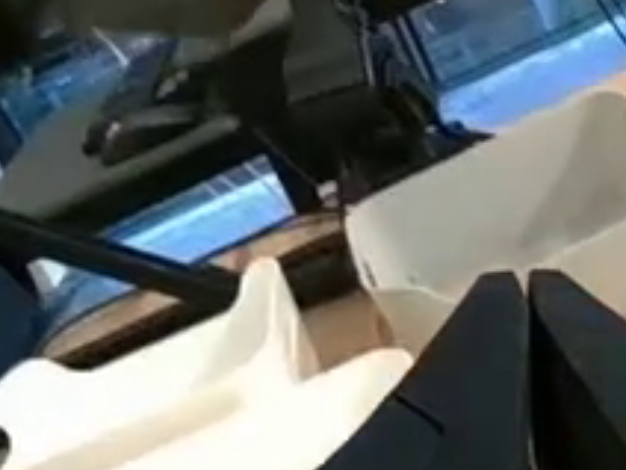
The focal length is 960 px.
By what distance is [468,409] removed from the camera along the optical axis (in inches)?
2.79

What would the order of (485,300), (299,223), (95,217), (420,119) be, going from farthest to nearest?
(95,217) > (299,223) > (420,119) > (485,300)

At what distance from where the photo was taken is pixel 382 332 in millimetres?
649

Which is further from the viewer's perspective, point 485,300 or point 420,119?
point 420,119

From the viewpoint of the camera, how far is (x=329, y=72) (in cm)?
66.0

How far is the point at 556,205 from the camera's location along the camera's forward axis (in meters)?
0.634

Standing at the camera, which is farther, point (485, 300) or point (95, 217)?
point (95, 217)

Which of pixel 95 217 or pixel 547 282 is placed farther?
pixel 95 217

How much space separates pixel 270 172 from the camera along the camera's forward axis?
1.120m

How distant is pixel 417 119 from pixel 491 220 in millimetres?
99

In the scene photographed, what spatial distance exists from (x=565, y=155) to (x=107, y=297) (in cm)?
50.7

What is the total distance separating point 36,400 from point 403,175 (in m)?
0.283

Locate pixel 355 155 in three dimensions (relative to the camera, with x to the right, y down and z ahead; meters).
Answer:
(0.033, -0.058, 0.687)

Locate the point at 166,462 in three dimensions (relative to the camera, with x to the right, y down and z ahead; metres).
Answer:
(-0.067, 0.106, 0.475)

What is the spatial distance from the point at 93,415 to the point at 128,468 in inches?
5.70

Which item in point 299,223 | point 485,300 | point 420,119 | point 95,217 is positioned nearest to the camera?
point 485,300

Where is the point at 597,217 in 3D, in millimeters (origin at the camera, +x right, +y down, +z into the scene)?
(195, -12, 633)

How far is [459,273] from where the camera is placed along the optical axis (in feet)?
2.116

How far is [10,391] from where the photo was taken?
2.119 feet

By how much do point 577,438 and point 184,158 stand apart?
40.67 inches

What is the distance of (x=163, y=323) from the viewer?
78.9 cm

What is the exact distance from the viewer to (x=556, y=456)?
0.086 m

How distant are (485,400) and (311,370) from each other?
532 mm
